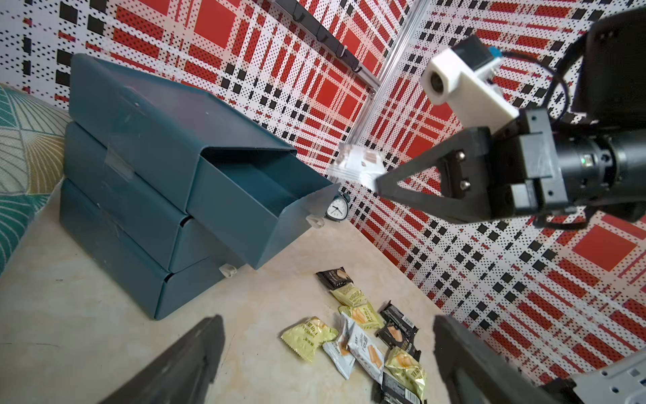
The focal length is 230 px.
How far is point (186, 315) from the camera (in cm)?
30.5
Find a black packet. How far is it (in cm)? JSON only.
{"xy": [335, 278], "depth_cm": 49.6}
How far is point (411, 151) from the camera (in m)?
0.79
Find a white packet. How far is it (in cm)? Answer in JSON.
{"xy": [364, 349], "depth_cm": 35.9}
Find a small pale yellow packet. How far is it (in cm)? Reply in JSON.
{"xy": [306, 335], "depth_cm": 33.8}
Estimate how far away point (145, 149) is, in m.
0.23
